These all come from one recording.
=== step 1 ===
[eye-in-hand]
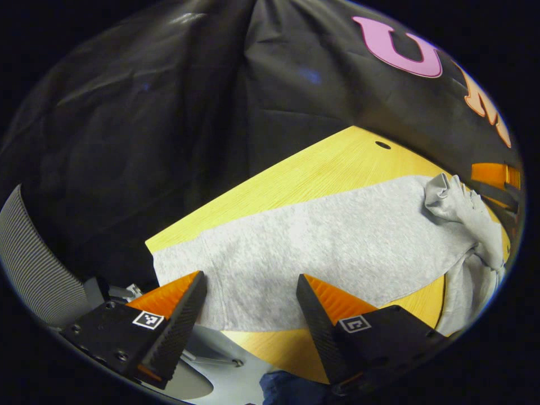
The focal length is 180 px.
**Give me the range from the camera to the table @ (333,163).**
Approximately 12.1 inches.

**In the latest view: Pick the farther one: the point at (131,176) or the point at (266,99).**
The point at (266,99).

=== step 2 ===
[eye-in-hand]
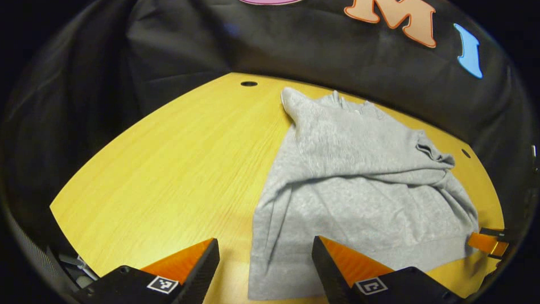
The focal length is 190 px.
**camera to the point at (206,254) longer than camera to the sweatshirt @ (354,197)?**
No.

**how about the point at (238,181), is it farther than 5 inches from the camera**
Yes.

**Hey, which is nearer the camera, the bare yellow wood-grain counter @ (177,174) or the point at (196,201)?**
The point at (196,201).

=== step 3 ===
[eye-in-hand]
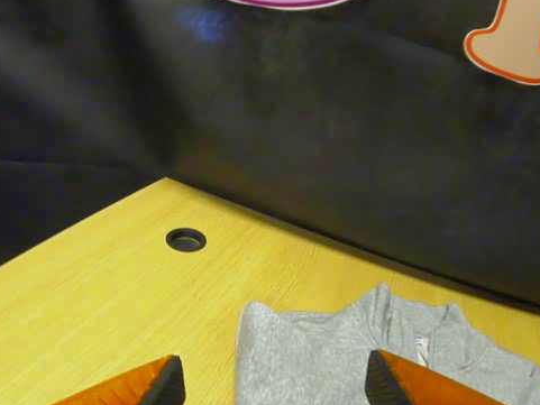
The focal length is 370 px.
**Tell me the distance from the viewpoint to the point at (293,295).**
Approximately 15.1 inches.

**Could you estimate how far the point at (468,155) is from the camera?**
Approximately 13.7 inches.

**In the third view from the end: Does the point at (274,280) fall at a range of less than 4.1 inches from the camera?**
No.

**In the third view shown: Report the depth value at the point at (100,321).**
Approximately 11.6 inches.

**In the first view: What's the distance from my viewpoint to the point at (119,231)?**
Approximately 12.0 inches.

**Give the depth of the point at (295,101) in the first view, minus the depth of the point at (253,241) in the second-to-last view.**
14.9 inches.

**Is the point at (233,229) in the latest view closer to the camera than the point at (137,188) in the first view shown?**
No.

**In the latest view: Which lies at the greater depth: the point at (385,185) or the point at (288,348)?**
The point at (385,185).

